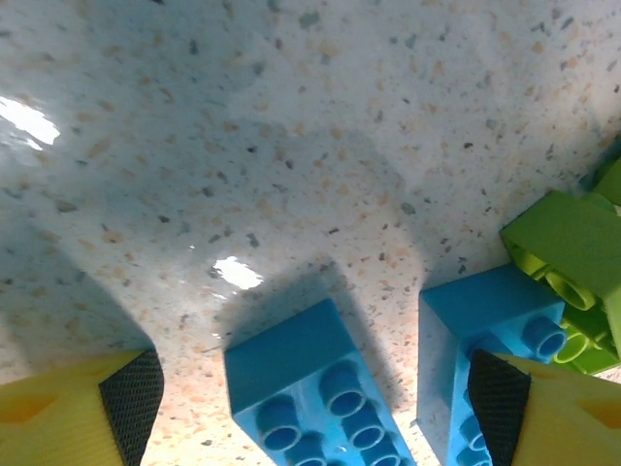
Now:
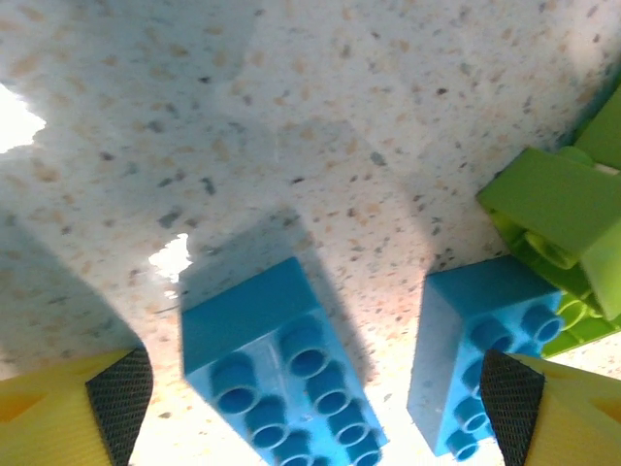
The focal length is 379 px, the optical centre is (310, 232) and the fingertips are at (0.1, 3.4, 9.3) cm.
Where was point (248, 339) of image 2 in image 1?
[291, 380]
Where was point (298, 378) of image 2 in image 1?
[336, 416]
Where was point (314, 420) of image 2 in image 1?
[349, 451]
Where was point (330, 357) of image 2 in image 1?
[365, 397]
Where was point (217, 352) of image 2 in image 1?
[263, 393]
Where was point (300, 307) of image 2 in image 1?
[338, 350]
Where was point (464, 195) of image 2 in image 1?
[489, 236]
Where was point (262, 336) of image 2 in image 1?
[304, 378]
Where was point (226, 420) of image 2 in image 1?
[269, 455]
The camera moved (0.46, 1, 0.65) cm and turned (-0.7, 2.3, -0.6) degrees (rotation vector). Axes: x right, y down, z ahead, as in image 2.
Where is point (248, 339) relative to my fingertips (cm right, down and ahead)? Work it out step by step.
Match in image 1: (291, 380)
Lens distortion: small
Corrected for the turn = (291, 380) rotated by (0.7, -2.3, 0.6) degrees = (274, 375)
Parallax in y = 375 - 339 = 36 px
Pixels from centre = 375 - 232 = 143 px
Depth = (focal length * move down - pixels from centre * move ahead) / parallax = (379 * 1 - 143 * 0.65) / 36 = (379 - 92.95) / 36 = 286.05 / 36 = 7.9 cm
Right of the camera = (x - centre x) * depth / focal length = (248 - 310) * 7.9 / 379 = -1.3 cm
Down from the camera = (y - centre y) * depth / focal length = (339 - 232) * 7.9 / 379 = 2.2 cm
Offset = (right, down, depth) - fingertips = (-1.3, 2.2, 7.9) - (0.1, 3.4, 9.3) = (-1.4, -1.2, -1.4) cm
Between the fingers? maybe
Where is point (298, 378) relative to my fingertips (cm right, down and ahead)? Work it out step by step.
Match in image 1: (336, 416)
Lens distortion: small
Corrected for the turn = (336, 416) rotated by (0.7, -2.3, 0.6) degrees = (319, 410)
Parallax in y = 410 - 378 = 32 px
Pixels from centre = 410 - 232 = 178 px
Depth = (focal length * move down - pixels from centre * move ahead) / parallax = (379 * 1 - 178 * 0.65) / 32 = (379 - 115.7) / 32 = 263.3 / 32 = 8.2 cm
Right of the camera = (x - centre x) * depth / focal length = (298 - 310) * 8.2 / 379 = -0.3 cm
Down from the camera = (y - centre y) * depth / focal length = (378 - 232) * 8.2 / 379 = 3.2 cm
Offset = (right, down, depth) - fingertips = (-0.3, 3.2, 8.2) - (0.1, 3.4, 9.3) = (-0.4, -0.2, -1.1) cm
Between the fingers? yes
